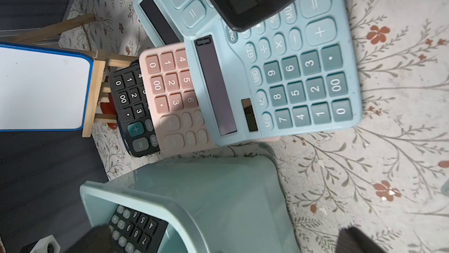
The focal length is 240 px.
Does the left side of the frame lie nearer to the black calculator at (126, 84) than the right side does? yes
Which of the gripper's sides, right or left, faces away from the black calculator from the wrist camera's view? right
